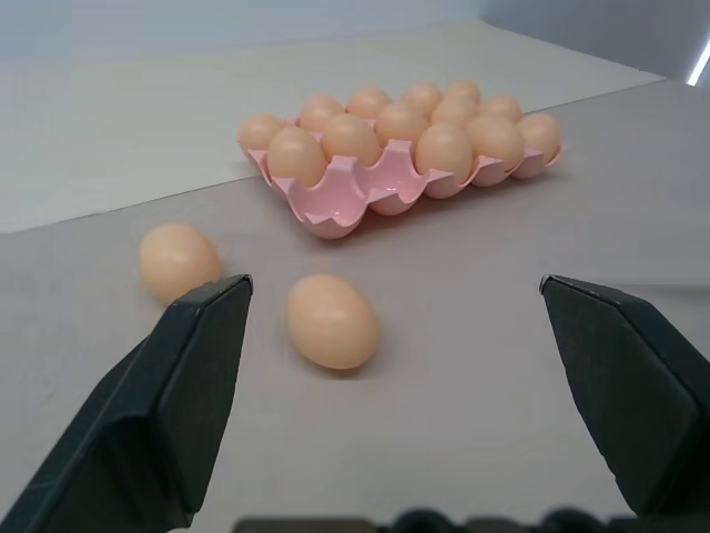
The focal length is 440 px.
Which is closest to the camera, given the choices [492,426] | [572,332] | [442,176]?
[572,332]

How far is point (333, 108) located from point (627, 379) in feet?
1.017

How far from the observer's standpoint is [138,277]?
0.243 metres

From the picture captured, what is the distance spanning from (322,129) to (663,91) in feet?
1.660

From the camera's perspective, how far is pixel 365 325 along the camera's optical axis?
0.637ft

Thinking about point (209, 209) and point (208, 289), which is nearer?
point (208, 289)

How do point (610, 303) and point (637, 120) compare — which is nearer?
point (610, 303)

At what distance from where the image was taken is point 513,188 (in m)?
0.350

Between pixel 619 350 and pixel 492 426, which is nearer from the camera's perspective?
pixel 619 350

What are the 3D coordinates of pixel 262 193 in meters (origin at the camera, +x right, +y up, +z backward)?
(-0.068, 0.054, -0.323)

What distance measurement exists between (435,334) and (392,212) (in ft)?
0.332

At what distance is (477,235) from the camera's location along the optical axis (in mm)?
294

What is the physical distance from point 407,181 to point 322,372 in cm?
15.9

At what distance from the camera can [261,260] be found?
26.1cm

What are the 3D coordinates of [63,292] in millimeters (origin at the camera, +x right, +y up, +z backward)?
(-153, -13, -229)

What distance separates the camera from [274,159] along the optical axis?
0.949 feet

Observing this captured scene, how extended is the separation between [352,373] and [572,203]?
23.6 cm

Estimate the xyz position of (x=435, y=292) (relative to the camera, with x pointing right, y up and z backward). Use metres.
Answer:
(0.046, -0.014, -0.247)

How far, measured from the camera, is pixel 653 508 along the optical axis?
6.5 centimetres

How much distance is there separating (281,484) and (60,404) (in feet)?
0.323

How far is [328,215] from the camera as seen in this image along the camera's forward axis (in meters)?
0.284

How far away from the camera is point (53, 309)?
219 mm

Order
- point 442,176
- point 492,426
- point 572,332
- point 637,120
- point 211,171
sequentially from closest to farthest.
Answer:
point 572,332 → point 492,426 → point 442,176 → point 211,171 → point 637,120
